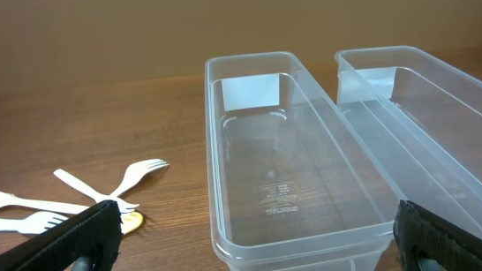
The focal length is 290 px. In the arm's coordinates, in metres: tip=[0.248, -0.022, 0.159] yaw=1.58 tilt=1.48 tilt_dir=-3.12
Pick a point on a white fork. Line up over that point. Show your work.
White fork: at (41, 221)
Going straight down, the gripper lands: below the image
Gap right in the image: about -0.226 m
Gap up in the image: about 0.123 m
Image right, in the arm's axes = (cos(yaw), sin(yaw)) = (cos(1.58), sin(1.58)) = (-0.009, 1.000)
Image up, in the arm's axes = (-sin(yaw), cos(yaw)) = (-1.000, -0.009)
Move = gap right * image right + gap up * image up = -0.226 * (-0.009, 1.000) + 0.123 * (-1.000, -0.009) = (-0.121, -0.227) m
Goal = tip + move = (0.248, -0.022) + (-0.121, -0.227) = (0.127, -0.249) m
Length of the move = sqrt((-0.121)^2 + (-0.227)^2) = 0.257 m
Lined up already (within 0.02 m)? 0.257 >= 0.02, so no
